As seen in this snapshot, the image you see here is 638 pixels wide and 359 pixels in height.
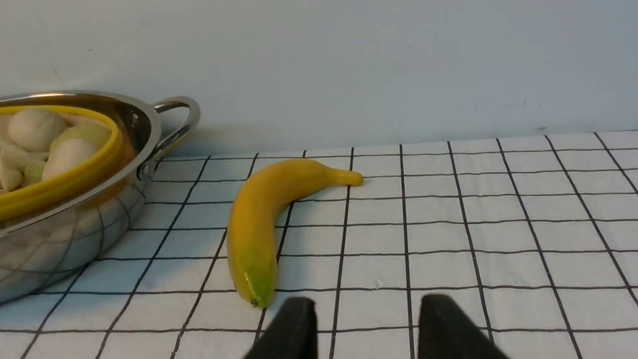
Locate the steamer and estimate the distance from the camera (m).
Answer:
[14,205], 0.352 m

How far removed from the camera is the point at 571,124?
533mm

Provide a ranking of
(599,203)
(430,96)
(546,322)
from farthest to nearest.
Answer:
1. (430,96)
2. (599,203)
3. (546,322)

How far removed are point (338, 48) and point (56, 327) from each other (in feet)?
1.015

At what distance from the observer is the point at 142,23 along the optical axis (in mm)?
529

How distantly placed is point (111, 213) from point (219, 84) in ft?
0.616

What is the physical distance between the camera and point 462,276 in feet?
1.210

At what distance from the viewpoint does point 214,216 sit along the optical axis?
469mm

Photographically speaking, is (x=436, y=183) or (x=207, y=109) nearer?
(x=436, y=183)

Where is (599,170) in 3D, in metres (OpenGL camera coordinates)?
(0.223, 0.007, -0.465)

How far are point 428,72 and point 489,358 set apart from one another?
457 mm

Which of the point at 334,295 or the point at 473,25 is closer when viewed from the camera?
the point at 334,295

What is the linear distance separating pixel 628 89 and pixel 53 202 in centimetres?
46.4

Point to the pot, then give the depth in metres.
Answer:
(14, 266), 0.360 metres

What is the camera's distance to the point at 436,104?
0.538m

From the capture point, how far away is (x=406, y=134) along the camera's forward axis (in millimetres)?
557

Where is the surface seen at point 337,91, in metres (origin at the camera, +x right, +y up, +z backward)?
(0.017, 0.080, -0.542)

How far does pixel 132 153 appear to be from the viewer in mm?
467

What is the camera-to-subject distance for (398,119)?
550 millimetres
